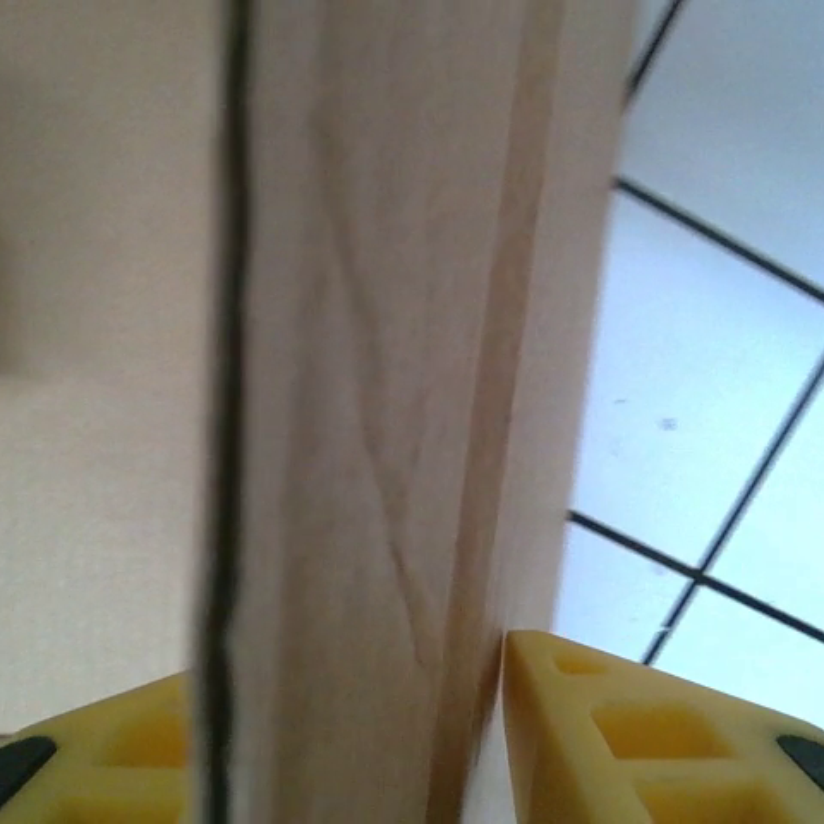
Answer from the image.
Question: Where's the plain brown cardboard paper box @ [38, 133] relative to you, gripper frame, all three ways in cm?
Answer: 10.8 cm left, 6.0 cm up, 14.5 cm forward

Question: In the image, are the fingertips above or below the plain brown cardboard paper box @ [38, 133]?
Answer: below

